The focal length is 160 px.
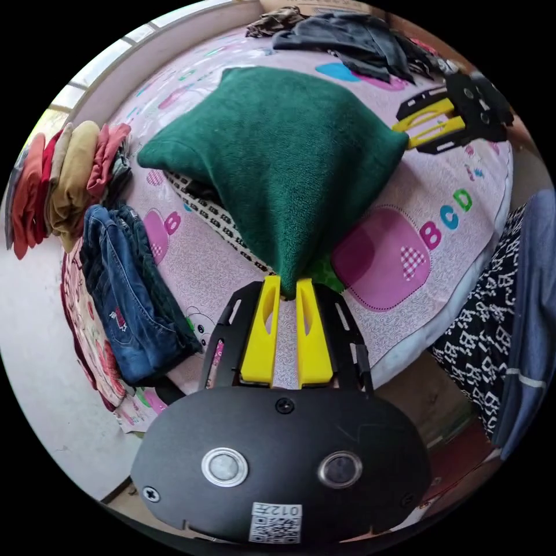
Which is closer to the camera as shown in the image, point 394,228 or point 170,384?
point 394,228

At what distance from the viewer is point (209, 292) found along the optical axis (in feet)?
0.809

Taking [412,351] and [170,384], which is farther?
[170,384]

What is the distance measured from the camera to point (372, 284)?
7.65 inches

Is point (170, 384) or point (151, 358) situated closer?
point (151, 358)

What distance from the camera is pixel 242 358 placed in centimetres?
6.9

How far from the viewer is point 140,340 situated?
20.8 cm

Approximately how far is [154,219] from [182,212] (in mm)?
85

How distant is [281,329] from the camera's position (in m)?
0.222

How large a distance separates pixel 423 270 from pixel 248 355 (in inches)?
9.61

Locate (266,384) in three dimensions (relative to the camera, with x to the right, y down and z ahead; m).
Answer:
(-0.006, 0.043, 0.062)

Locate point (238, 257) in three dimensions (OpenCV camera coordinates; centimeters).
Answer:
(-6.0, -3.7, 22.5)

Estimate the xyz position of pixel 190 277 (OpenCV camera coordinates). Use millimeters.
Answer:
(-153, -10, 253)

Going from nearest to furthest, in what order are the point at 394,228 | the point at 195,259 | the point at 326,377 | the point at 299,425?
the point at 299,425 < the point at 326,377 < the point at 394,228 < the point at 195,259

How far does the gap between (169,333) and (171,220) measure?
20.3 centimetres

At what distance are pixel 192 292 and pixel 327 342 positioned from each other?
0.814 ft

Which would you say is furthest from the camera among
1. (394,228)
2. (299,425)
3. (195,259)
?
(195,259)

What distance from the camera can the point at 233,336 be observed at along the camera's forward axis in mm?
78

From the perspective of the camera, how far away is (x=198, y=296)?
251 mm

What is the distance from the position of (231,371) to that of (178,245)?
27.3cm

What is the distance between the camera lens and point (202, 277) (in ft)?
0.813

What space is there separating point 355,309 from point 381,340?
6.3cm

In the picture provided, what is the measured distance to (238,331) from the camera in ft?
0.263
